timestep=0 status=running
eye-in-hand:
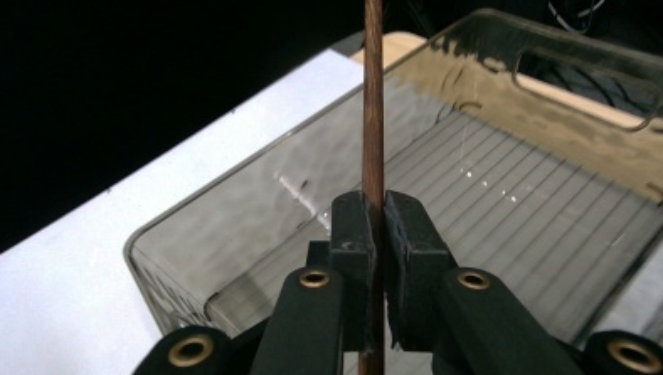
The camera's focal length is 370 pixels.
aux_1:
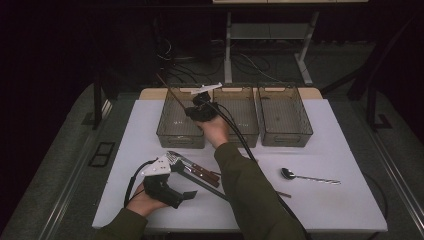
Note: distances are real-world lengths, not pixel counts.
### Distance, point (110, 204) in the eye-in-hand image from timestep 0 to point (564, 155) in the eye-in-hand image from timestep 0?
Estimated: 0.339 metres.

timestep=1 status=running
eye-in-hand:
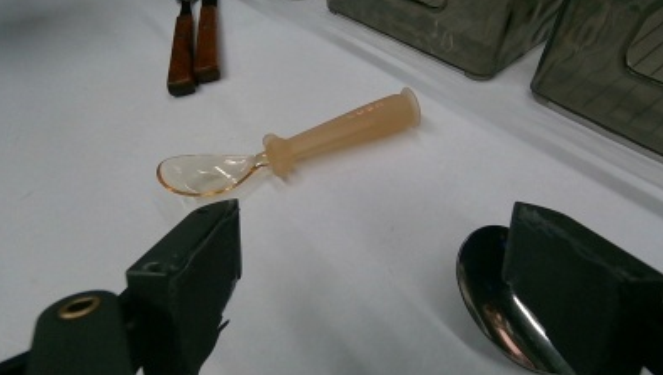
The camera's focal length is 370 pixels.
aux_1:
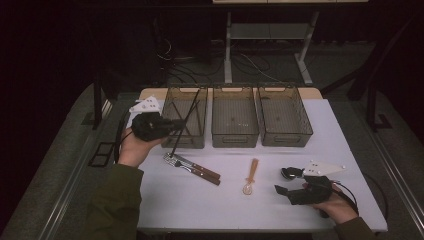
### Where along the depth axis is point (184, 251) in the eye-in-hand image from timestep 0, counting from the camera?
About 0.192 metres.

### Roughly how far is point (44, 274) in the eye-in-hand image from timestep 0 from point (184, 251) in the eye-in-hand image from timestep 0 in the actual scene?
0.142 metres or so.

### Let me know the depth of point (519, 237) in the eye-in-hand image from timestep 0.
Somewhere near 0.215 metres.

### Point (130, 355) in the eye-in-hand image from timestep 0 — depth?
The camera is 0.210 metres from point (130, 355) in the eye-in-hand image from timestep 0.

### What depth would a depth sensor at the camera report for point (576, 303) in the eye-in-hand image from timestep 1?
0.069 metres or so.

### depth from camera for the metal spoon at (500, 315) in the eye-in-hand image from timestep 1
It's about 0.111 metres away.

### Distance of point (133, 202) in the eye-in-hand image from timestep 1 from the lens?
I'd estimate 0.179 metres.

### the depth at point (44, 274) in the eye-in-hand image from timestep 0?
About 0.256 metres from the camera.

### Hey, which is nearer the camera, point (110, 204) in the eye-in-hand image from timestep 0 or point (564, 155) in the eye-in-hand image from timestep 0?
Point (564, 155) in the eye-in-hand image from timestep 0 is nearer the lens.

